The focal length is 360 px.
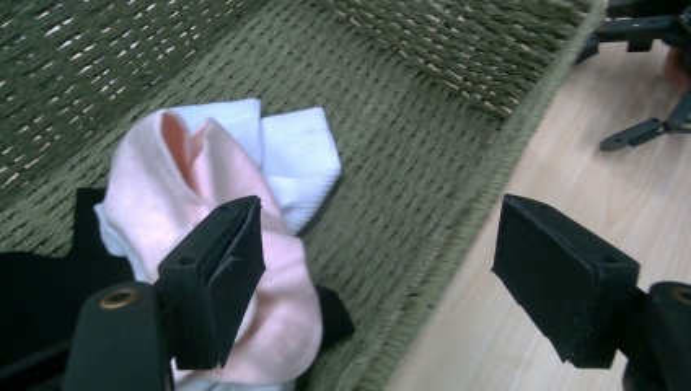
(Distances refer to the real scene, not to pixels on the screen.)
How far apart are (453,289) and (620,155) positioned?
0.199 metres

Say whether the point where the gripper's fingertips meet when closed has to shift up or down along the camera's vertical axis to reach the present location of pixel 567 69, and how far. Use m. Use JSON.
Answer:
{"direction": "up", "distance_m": 0.070}

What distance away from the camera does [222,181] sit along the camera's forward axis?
7.73 inches

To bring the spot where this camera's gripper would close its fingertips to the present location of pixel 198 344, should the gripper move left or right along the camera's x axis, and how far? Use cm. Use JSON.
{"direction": "left", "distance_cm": 3.9}

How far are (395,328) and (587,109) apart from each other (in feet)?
1.016

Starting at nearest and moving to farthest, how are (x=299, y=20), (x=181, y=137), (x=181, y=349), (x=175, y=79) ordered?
(x=181, y=349) → (x=181, y=137) → (x=175, y=79) → (x=299, y=20)

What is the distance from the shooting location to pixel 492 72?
26.7 cm

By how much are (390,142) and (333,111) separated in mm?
53

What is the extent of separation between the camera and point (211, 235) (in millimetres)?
78

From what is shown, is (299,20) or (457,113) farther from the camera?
(299,20)

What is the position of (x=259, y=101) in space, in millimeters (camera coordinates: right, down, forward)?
(-65, -71, 268)

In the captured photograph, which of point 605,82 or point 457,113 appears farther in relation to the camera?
point 605,82

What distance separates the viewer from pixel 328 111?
286mm

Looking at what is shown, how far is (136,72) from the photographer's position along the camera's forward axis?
0.265 meters

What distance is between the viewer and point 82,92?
24.0cm

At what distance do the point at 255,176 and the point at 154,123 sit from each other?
0.199 feet

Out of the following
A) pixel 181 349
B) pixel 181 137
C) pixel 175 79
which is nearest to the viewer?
pixel 181 349

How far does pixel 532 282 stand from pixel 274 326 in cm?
12.0

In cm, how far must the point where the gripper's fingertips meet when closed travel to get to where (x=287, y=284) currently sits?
7.7

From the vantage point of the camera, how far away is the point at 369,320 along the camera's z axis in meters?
0.227

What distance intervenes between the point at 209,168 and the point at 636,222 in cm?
32.0

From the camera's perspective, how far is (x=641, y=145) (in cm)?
30.9

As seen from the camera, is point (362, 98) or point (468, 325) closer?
point (468, 325)

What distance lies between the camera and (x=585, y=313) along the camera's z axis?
0.224 ft

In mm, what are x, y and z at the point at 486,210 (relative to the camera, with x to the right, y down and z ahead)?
(55, 6, 138)

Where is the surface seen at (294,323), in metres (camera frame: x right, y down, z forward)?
(-0.025, 0.061, 0.169)

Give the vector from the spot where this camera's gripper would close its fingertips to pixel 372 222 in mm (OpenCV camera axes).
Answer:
(9, 12, 140)
